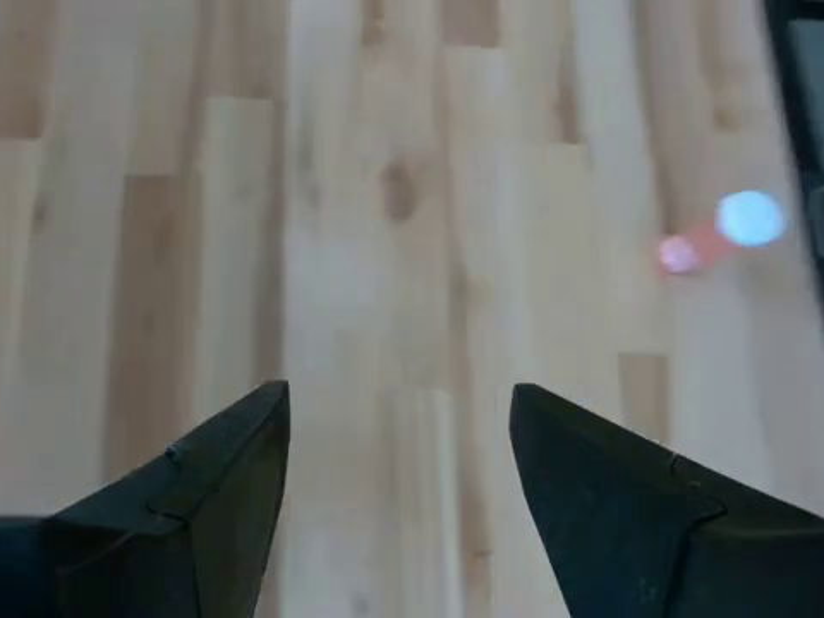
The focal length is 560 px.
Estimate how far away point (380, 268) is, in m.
0.31
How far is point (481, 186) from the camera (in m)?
0.32
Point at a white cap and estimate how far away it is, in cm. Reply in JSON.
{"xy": [752, 224], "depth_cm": 26.5}
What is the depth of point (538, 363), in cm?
30.4
